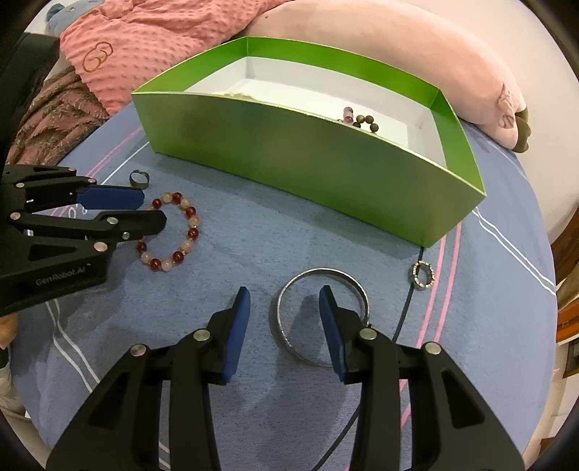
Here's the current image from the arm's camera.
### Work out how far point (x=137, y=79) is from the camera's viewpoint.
8.6 in

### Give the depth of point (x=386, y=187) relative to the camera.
4.9 in

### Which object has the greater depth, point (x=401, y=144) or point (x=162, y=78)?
point (x=401, y=144)

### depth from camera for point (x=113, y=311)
4.4 in

